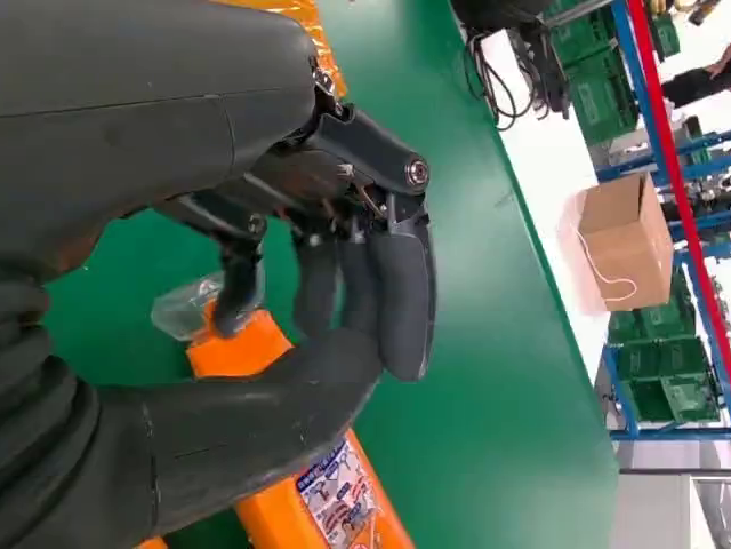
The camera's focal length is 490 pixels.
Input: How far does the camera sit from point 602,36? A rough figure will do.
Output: 201 centimetres
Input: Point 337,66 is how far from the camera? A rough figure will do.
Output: 46 centimetres
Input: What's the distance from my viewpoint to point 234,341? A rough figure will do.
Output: 27 centimetres
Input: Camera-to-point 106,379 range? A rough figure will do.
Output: 25 centimetres
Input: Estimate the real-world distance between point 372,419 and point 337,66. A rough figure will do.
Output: 32 centimetres
